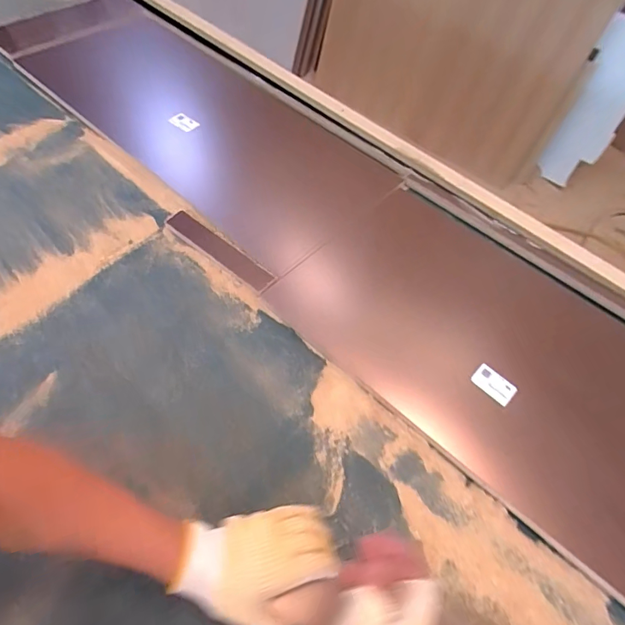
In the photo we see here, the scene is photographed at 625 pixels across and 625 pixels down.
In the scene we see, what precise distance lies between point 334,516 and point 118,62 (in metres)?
1.185

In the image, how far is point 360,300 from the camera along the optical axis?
1127 millimetres

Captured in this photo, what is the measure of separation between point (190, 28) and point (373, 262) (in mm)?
767

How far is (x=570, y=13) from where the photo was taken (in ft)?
5.463

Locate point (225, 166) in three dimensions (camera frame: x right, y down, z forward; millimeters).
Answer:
(-277, -463, 1333)

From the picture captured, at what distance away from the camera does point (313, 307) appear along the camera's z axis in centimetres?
126.3

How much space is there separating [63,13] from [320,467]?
1270 mm

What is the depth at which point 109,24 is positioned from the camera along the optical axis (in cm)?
109.0

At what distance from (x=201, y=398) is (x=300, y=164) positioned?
0.756 metres

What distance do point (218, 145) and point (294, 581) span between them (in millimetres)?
1197

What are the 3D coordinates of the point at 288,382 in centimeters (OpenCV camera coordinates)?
(-3.7, 10.6, 63.1)

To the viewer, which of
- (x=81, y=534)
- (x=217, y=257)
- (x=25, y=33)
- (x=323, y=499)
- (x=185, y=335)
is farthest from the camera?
(x=25, y=33)

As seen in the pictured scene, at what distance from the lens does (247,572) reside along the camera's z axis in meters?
0.436

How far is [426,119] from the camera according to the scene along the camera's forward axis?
2181mm

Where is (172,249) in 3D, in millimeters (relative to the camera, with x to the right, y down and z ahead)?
(-248, -111, 746)

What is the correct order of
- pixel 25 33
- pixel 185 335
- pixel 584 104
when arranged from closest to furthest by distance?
pixel 185 335, pixel 25 33, pixel 584 104

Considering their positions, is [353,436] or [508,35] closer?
[353,436]

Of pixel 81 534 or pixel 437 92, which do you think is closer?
pixel 81 534

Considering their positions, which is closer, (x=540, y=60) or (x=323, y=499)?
(x=323, y=499)

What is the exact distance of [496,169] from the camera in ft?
6.784

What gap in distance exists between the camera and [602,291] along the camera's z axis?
764 mm

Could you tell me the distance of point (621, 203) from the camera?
1989 millimetres

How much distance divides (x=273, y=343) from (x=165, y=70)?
906mm
